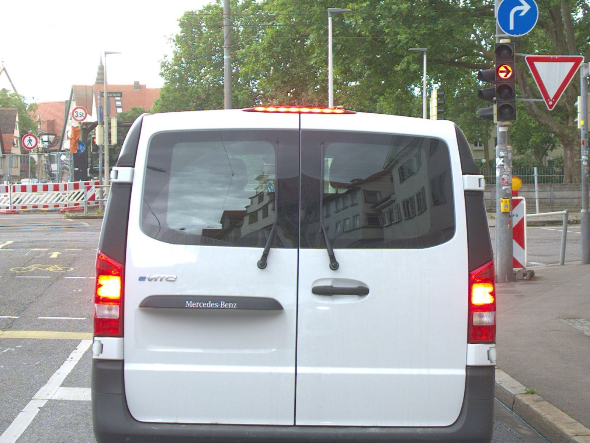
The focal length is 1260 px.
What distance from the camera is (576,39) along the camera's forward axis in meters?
48.1

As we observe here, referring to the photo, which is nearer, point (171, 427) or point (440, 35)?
point (171, 427)

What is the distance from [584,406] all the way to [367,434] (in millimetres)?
3228

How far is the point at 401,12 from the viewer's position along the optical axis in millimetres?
42134

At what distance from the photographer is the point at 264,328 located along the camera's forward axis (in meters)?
5.42

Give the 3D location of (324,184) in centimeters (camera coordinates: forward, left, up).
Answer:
(546, -13, 16)

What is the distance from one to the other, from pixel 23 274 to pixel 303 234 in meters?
13.7

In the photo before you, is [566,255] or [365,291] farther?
[566,255]

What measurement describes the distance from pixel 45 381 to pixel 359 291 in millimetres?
4835

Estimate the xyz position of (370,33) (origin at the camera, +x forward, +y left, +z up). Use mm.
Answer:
(44251, -2651, 6548)

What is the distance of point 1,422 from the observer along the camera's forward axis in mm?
8033

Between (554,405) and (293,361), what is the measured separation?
135 inches

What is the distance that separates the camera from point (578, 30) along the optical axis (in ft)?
161

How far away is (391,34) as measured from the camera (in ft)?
160

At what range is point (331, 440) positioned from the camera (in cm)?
547

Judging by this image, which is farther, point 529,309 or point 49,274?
point 49,274

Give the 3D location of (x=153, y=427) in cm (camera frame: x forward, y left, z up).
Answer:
(545, 61, -88)

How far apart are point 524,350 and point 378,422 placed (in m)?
5.77

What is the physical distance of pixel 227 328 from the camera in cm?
542

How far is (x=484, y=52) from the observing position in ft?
159

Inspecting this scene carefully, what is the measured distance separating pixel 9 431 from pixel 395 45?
43200 mm

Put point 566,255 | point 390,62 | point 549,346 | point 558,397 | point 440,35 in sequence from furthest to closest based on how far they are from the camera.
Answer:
1. point 390,62
2. point 440,35
3. point 566,255
4. point 549,346
5. point 558,397

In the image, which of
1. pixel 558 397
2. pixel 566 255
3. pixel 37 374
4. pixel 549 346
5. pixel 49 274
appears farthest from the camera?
pixel 566 255
